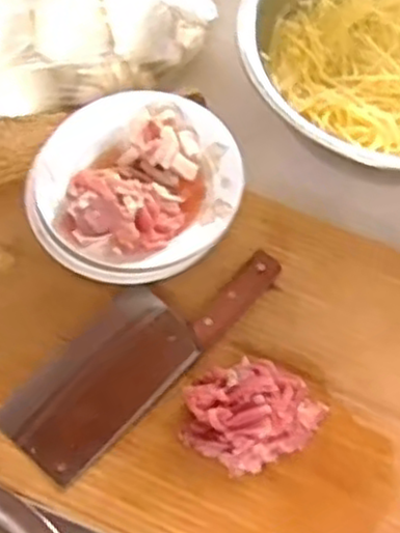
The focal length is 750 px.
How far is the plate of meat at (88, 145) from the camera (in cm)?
74.2
